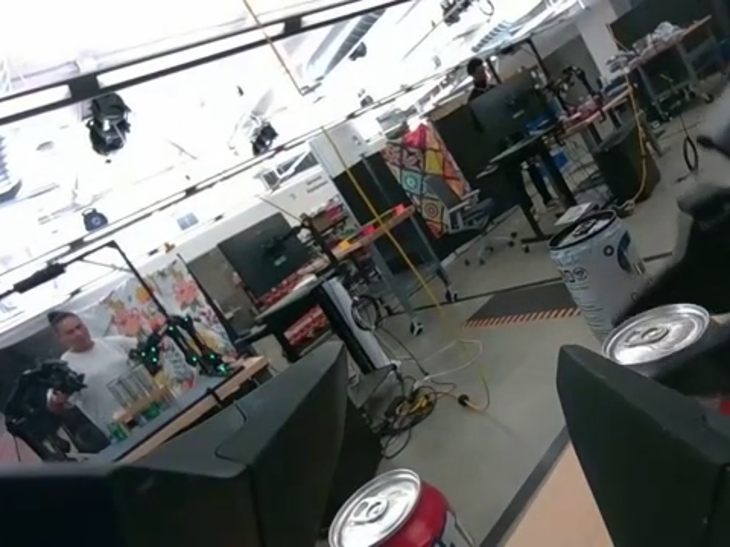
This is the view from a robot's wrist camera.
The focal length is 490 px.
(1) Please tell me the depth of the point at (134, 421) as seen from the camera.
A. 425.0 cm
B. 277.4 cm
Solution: B. 277.4 cm
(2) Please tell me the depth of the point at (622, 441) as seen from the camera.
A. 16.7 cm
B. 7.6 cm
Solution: B. 7.6 cm
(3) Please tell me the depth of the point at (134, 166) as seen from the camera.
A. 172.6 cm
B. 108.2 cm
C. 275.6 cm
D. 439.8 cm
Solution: D. 439.8 cm
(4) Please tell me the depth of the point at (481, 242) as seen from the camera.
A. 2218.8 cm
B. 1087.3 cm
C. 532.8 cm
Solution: C. 532.8 cm
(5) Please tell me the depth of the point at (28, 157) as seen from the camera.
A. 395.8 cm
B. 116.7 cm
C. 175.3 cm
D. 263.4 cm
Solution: A. 395.8 cm
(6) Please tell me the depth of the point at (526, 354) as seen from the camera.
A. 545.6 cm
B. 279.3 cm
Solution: B. 279.3 cm
